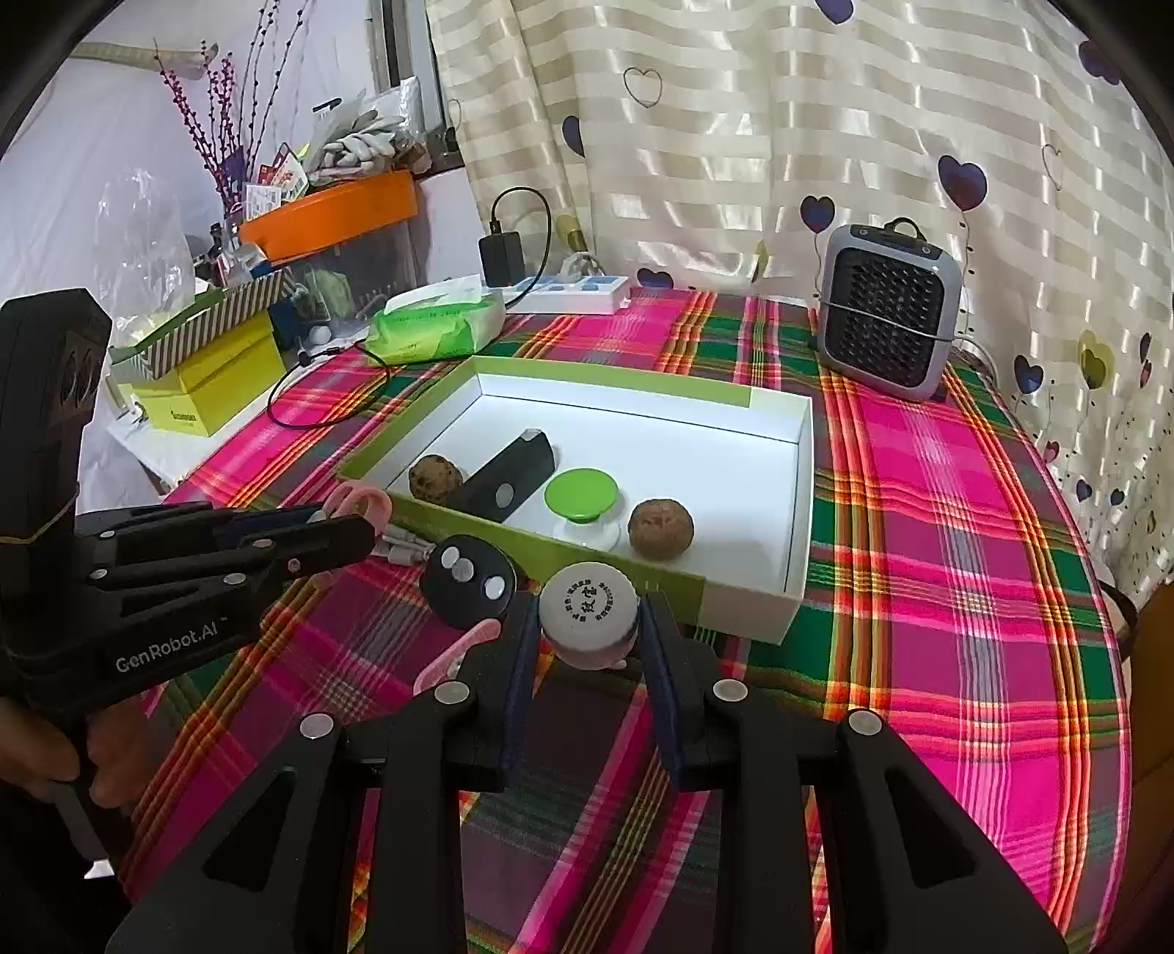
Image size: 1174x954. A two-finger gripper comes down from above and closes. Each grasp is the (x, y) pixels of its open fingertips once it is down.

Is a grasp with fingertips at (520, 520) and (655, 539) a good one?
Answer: Yes

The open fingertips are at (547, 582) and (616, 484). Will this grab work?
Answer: No

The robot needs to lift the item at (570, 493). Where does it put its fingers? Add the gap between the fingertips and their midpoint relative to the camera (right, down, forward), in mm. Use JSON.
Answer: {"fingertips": [[542, 513], [634, 539]], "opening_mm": 51, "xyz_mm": [1, 17, 224]}

